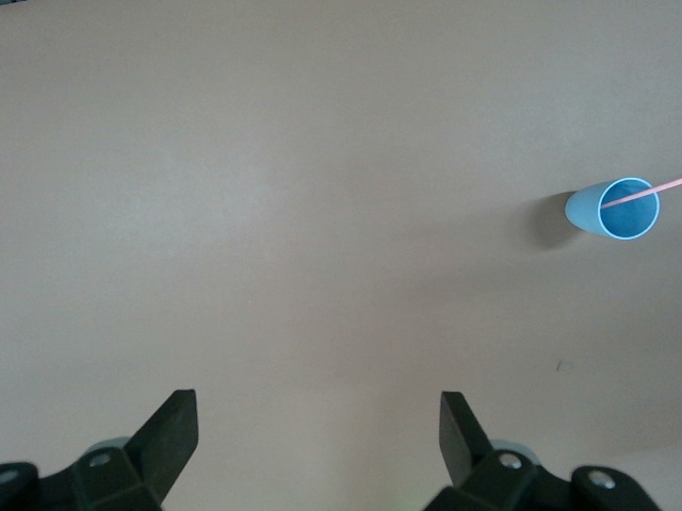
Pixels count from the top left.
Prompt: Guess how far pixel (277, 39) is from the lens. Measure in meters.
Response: roughly 0.584 m

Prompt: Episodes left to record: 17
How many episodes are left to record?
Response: There are 17 episodes left to record.

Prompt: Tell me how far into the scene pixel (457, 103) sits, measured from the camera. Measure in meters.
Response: roughly 0.594 m

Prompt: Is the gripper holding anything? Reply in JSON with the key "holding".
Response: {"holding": false}

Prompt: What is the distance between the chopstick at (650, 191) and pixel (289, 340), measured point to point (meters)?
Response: roughly 0.522 m

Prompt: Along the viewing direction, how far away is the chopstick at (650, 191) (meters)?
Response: roughly 0.496 m

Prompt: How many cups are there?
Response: One cup

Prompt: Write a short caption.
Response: A robot gripper hovers over a plain pale surface with a blue cup holding a pink stick.

